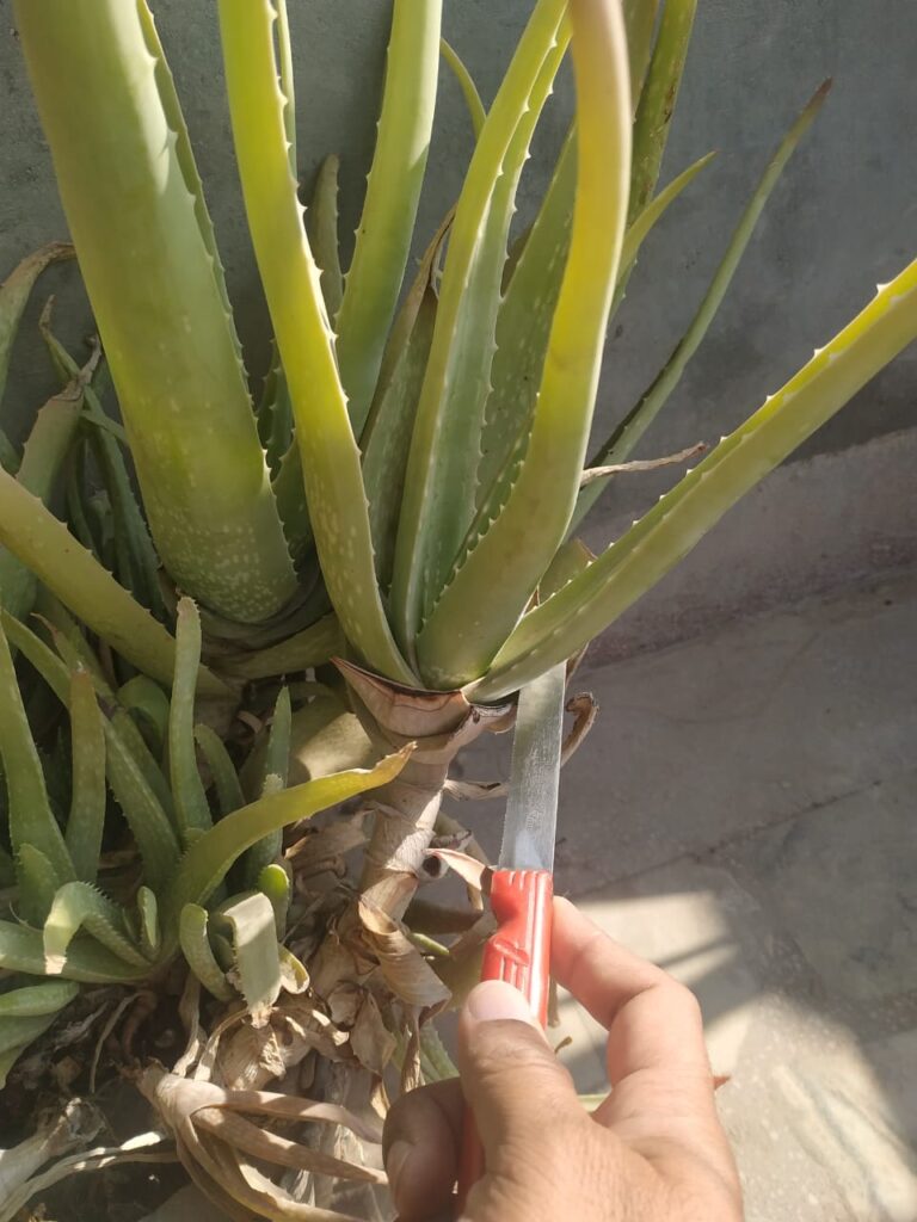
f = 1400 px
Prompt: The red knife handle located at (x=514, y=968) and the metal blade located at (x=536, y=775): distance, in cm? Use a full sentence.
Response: As the crow flies, the red knife handle located at (x=514, y=968) to the metal blade located at (x=536, y=775) is 7.3 cm.

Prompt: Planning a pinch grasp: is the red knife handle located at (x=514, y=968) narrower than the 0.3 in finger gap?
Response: No.

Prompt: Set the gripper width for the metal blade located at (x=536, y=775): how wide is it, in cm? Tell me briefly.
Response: The metal blade located at (x=536, y=775) measures 1.6 cm across.

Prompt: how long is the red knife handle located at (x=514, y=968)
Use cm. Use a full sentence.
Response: The object referred to as the red knife handle located at (x=514, y=968) is roughly 10.8 cm long.

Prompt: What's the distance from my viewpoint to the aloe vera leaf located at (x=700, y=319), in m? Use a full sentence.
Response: The aloe vera leaf located at (x=700, y=319) sits 0.528 m from the camera.

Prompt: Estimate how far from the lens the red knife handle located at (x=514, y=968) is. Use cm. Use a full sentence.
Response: The range from the camera to the red knife handle located at (x=514, y=968) is 42.7 cm.

